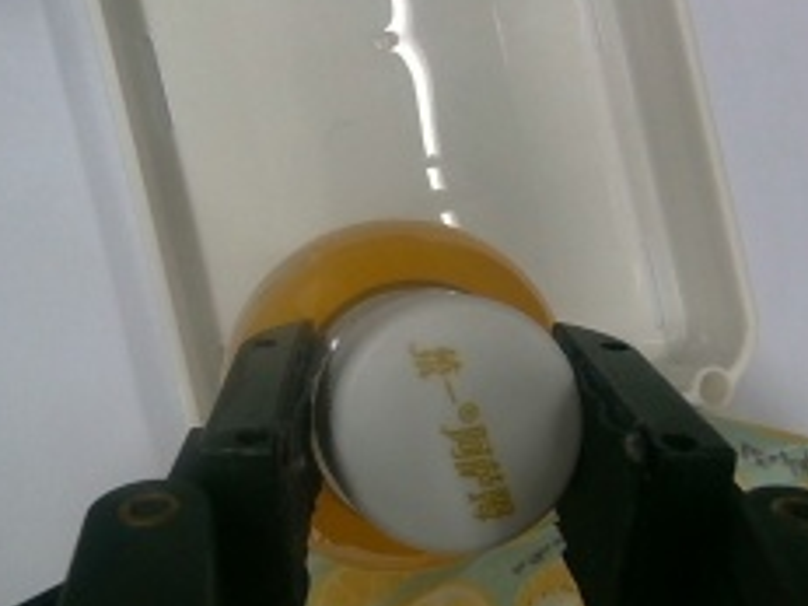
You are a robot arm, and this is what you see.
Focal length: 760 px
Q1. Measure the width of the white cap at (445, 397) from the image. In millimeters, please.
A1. 32 millimeters wide.

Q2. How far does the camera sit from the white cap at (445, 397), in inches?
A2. About 3.6 inches.

